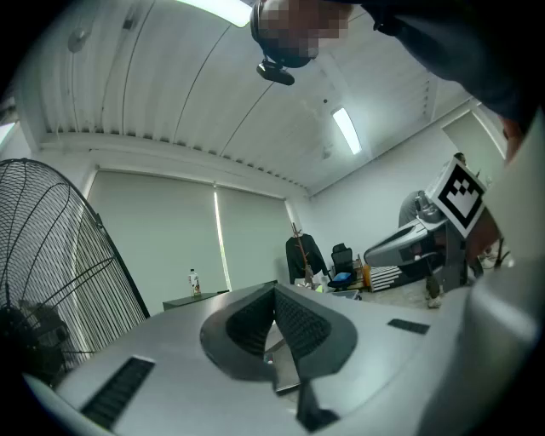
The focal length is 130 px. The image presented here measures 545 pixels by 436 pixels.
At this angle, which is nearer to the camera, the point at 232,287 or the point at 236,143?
the point at 232,287

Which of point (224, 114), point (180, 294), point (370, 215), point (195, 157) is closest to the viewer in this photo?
point (180, 294)

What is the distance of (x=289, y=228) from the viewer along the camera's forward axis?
3.187m

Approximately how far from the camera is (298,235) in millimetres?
2325

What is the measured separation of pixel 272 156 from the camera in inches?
100.71

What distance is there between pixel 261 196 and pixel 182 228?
1.849m

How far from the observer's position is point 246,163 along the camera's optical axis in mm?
2563

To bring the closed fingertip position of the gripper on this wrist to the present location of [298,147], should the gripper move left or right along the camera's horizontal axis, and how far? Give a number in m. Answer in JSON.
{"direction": "right", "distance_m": 0.572}

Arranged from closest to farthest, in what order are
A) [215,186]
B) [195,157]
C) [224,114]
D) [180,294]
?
[180,294], [224,114], [195,157], [215,186]

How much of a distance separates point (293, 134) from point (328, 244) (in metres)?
3.130

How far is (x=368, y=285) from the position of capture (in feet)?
7.816

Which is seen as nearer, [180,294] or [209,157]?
[180,294]

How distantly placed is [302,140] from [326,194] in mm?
2064

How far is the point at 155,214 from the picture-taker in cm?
140.9

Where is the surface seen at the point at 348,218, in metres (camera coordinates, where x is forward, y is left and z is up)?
(3.311, -2.196, -0.048)

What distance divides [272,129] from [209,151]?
1151 millimetres

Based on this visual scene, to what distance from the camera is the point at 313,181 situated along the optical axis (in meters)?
3.895

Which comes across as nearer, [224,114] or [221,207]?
[224,114]

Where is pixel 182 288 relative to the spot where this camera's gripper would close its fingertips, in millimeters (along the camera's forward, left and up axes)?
(1179, 1092, -830)

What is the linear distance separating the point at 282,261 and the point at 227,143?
246.6 centimetres

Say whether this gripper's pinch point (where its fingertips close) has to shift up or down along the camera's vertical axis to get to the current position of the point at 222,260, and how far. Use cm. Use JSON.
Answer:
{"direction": "down", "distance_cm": 59.4}

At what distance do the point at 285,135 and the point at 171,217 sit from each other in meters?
2.318

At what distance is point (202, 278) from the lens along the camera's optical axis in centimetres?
150.2

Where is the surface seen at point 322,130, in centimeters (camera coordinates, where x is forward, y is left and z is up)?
(213.2, -99.9, 167.0)

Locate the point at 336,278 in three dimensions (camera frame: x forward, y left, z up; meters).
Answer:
(2.937, -1.705, -1.587)

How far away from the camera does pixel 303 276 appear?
6.842 ft

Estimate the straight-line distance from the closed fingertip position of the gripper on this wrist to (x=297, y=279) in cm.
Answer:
236.4
